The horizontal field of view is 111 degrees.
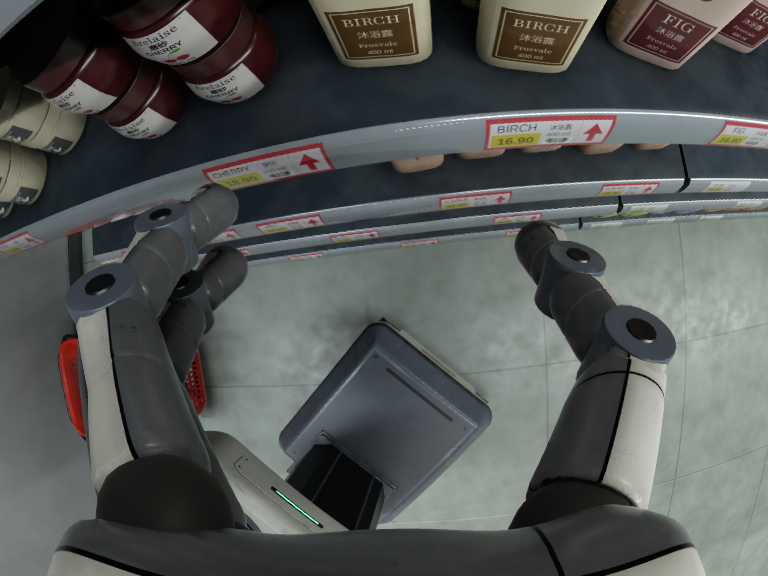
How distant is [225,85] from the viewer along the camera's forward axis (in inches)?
10.74

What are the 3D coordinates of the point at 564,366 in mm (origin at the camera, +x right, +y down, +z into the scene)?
(634, 276, 1277)

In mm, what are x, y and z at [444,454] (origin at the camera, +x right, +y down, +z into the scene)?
(178, 489, 1085)

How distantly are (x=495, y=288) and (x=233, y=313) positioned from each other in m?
0.97

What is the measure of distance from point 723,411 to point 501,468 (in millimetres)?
1011

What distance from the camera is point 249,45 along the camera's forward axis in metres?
0.26

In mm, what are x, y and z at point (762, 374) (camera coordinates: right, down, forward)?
(1651, 377, 1138)

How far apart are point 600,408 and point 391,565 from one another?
0.161 feet

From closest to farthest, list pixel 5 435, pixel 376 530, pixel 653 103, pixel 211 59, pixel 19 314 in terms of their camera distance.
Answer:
1. pixel 376 530
2. pixel 211 59
3. pixel 653 103
4. pixel 5 435
5. pixel 19 314

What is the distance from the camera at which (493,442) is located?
4.329 feet

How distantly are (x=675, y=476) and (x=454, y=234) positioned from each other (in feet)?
4.54

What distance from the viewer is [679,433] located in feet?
3.97

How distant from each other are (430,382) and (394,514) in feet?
1.59

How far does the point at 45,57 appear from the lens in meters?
0.17

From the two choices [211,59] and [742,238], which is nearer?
[211,59]

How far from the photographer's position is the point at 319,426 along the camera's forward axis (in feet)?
3.72

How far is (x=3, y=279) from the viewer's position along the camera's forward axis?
1.09 m

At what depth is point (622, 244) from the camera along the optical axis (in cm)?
123.2

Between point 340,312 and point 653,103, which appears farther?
point 340,312

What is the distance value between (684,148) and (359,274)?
1.06m

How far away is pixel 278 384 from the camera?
1.42m

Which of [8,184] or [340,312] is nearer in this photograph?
[8,184]

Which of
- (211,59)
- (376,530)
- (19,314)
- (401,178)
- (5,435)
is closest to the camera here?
(376,530)
